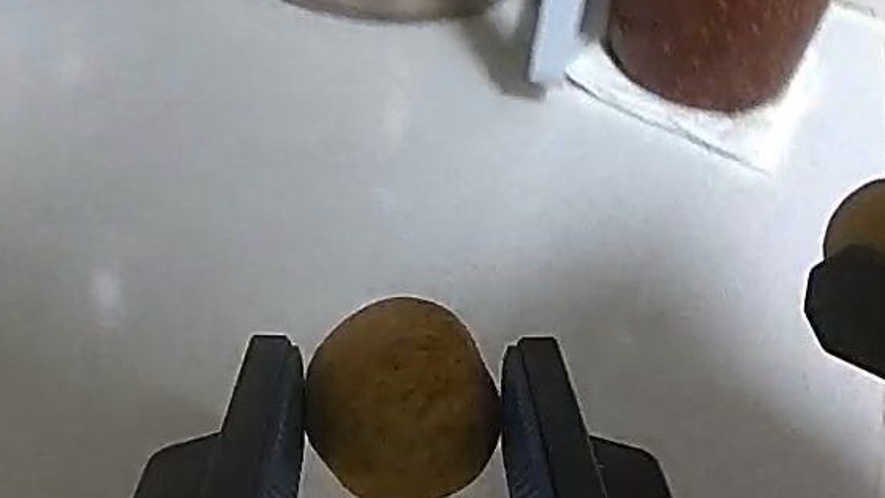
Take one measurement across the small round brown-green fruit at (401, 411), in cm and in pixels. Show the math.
Actual span: about 2.6 cm
Edges: (354, 316), (444, 497)
Apparent span = sqrt((444 - 354)^2 + (497 - 316)^2) = 202 px
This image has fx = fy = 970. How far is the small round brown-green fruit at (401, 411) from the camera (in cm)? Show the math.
Distance = focal length * actual span / apparent span = 970 * 2.6 / 202 = 12.5 cm
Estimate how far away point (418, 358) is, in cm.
11.5
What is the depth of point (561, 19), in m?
0.350
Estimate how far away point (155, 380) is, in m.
0.269
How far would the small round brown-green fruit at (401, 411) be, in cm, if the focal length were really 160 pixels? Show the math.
Distance = focal length * actual span / apparent span = 160 * 2.6 / 202 = 2.1 cm
